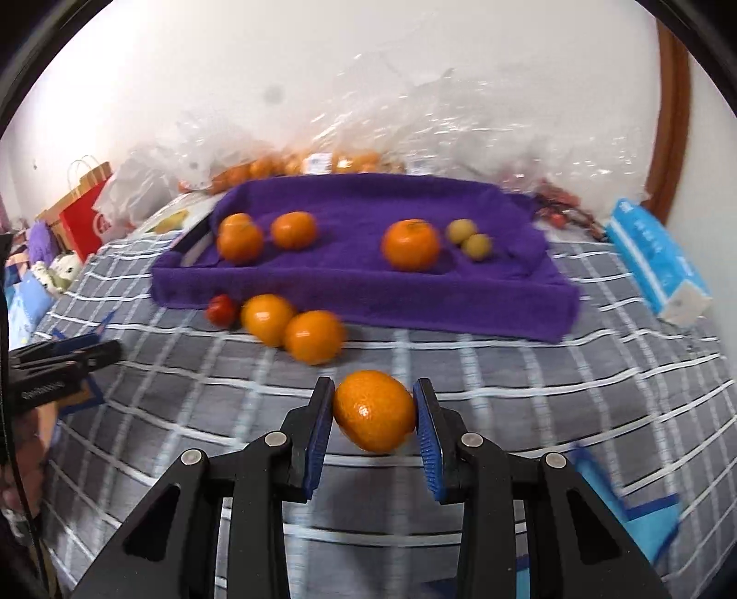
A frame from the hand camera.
**Question:** Which has more distance from the camera: the surface at (478, 331) or the grey blanket seen at (530, 383)? Answer in a sentence.
**Answer:** Checking the grey blanket seen at (530, 383) against the surface at (478, 331), the farther from the camera turns out to be the surface at (478, 331).

**Question:** Give a pixel on an orange mandarin, and its distance along the optical axis in cm.
**Answer:** (373, 411), 9.8 centimeters

**Question:** What's the range from the camera to the surface at (574, 196)? Answer in a sentence.
**Answer:** The surface at (574, 196) is at a depth of 31.5 centimeters.

**Question:** Is there a purple towel in view?
**Answer:** yes

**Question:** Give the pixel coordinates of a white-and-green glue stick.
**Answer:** I can't see the white-and-green glue stick here.

**Question:** Give the 3D distance separating the surface at (324, 349) and the surface at (302, 107). Answer in a sentence.
**Answer:** As the crow flies, the surface at (324, 349) to the surface at (302, 107) is 48.5 centimeters.

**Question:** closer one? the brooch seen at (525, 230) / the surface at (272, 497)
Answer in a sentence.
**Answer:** The camera can't see the brooch from here.

